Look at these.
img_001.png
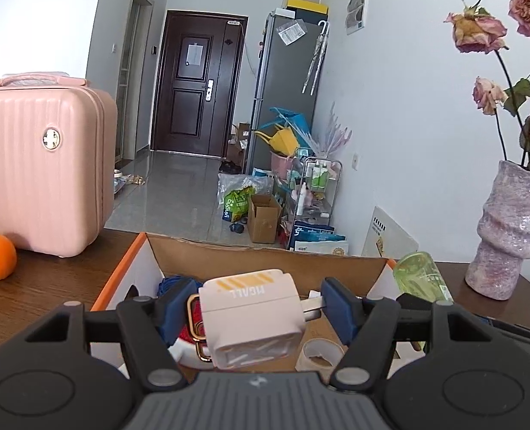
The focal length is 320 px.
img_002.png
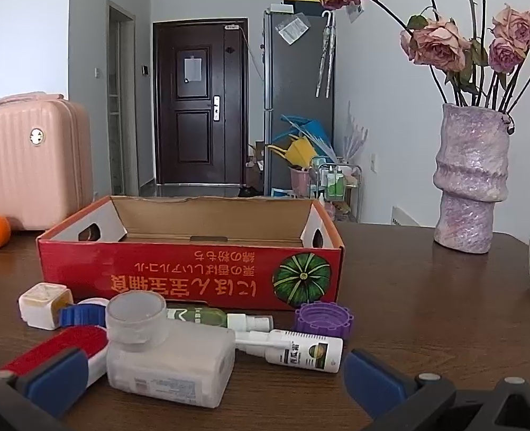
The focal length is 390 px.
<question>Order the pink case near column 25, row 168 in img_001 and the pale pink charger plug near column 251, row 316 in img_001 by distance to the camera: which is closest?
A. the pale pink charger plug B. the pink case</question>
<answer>A</answer>
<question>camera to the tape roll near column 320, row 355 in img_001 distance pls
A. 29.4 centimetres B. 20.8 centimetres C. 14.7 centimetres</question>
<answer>A</answer>
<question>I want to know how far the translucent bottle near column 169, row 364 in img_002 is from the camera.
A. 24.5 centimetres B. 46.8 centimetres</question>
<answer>A</answer>
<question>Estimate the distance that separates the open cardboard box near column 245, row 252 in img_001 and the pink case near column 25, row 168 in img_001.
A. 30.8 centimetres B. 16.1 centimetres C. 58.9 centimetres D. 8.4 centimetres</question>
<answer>A</answer>
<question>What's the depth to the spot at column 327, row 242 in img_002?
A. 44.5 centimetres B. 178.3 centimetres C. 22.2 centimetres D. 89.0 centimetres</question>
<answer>A</answer>
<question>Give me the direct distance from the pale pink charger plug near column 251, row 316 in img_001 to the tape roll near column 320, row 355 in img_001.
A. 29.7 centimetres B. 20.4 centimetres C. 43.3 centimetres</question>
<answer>B</answer>
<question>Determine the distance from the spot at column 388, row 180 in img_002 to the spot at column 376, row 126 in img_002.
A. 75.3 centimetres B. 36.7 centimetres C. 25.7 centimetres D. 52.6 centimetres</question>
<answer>B</answer>
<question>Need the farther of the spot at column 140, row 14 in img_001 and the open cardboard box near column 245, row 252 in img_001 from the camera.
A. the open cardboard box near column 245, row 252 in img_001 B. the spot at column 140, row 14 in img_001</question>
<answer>B</answer>
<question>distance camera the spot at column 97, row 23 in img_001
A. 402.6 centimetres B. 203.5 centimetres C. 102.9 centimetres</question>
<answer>B</answer>
